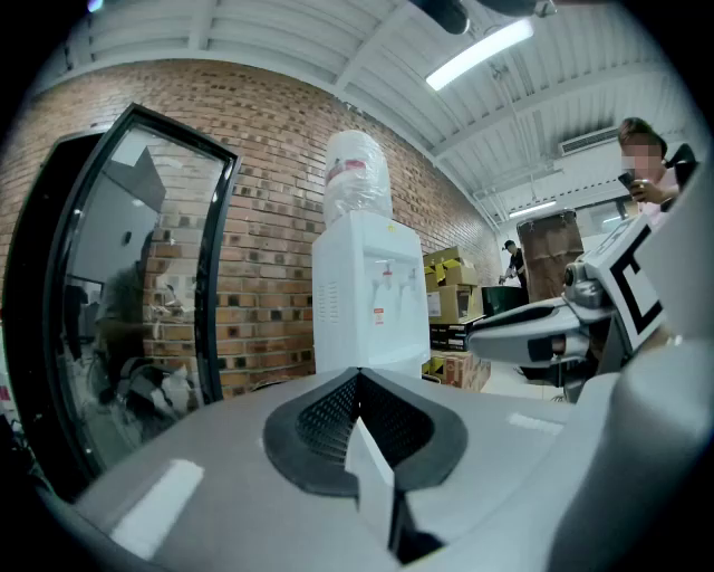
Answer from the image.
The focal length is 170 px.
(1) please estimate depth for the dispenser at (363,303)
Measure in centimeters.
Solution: roughly 38.4 centimeters
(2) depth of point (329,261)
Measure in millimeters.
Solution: roughly 486 millimeters
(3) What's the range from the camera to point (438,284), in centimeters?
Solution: roughly 96.7 centimeters
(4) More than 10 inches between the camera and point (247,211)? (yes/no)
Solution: yes
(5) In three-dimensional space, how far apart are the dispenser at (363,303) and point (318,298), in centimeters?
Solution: roughly 21.4 centimeters
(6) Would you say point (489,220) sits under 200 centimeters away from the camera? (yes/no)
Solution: no
